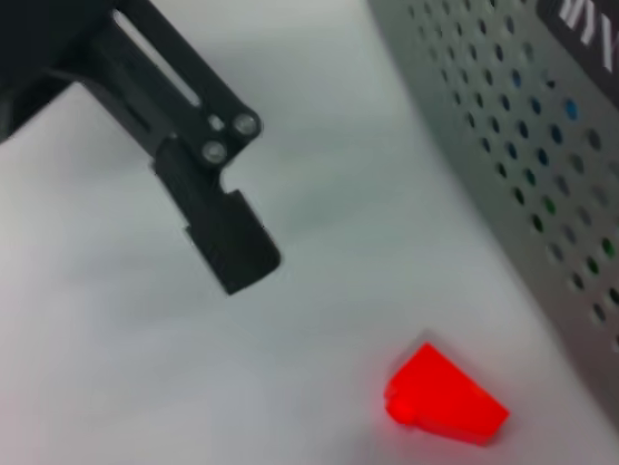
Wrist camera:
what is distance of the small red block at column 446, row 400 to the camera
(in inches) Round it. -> 8 inches.
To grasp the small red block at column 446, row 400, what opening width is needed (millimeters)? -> 21 millimeters.
